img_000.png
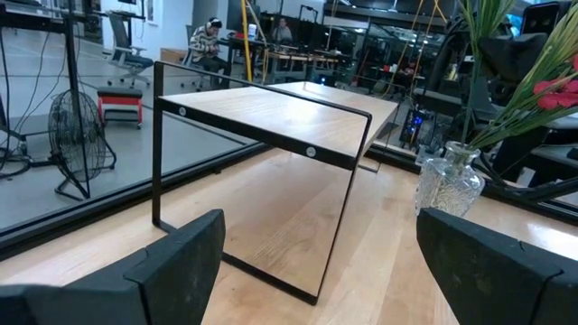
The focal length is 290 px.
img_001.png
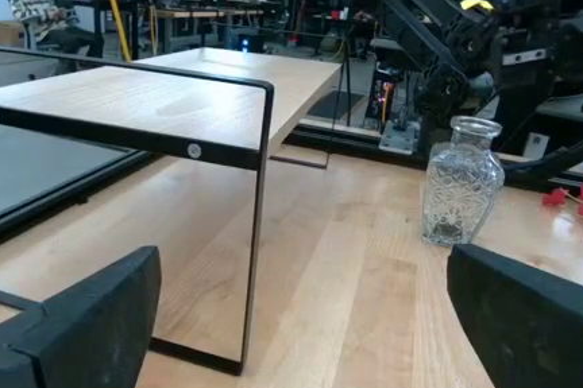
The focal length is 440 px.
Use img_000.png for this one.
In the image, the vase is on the right.
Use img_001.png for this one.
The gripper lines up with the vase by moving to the right.
